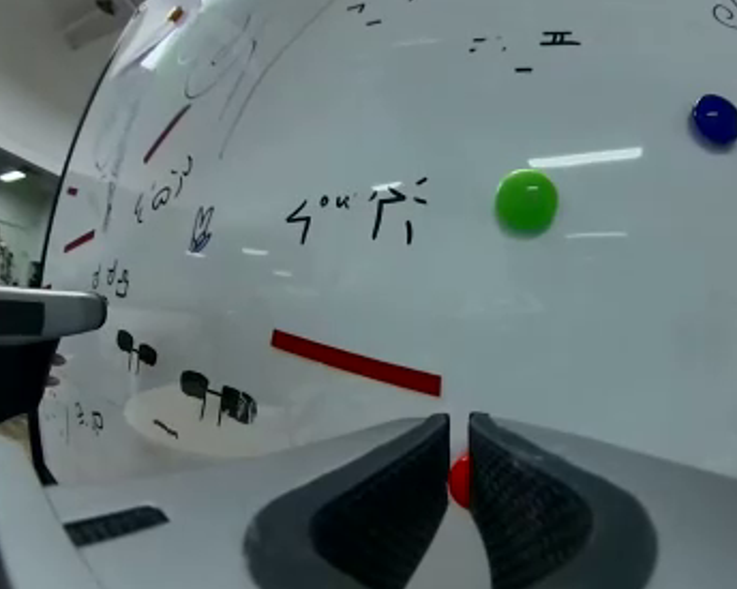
How far from the spot at pixel [686, 91] is the spot at pixel [478, 101]?
[1] 22.2 cm
[2] 12.1 cm
[3] 40.7 cm
[4] 6.6 cm
Answer: [2]
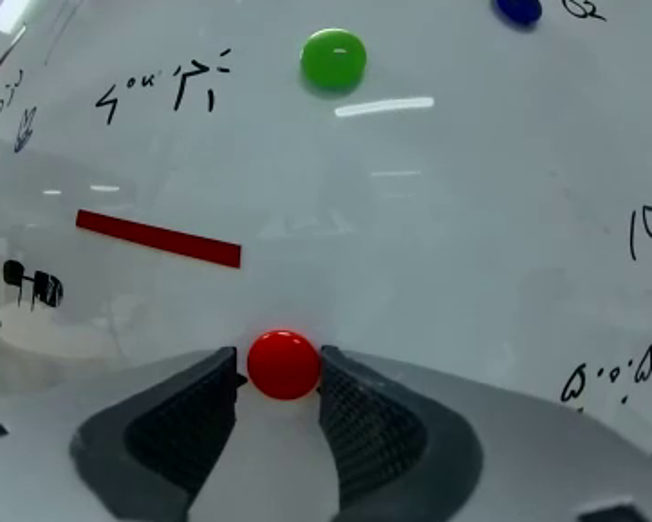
How far from the spot at pixel [474, 138] is the spot at pixel [398, 336]?
[1] 3.0 cm
[2] 9.0 cm
[3] 5.2 cm
Answer: [2]
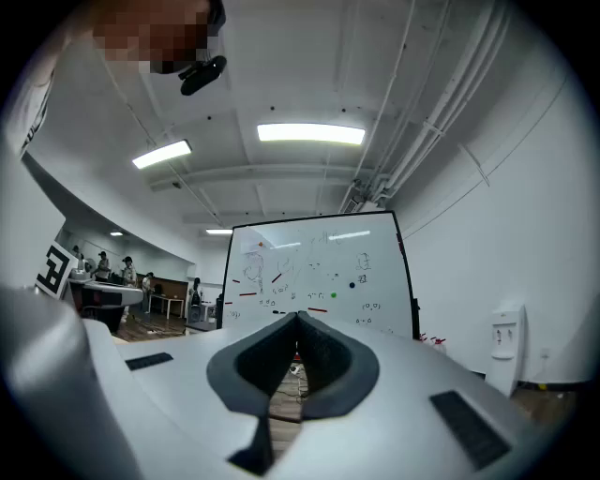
How far from the spot at pixel [285, 172] is the spot at pixel [237, 145]?
[1] 55.4 cm
[2] 99.7 cm
[3] 17.1 cm
[4] 30.7 cm
Answer: [2]
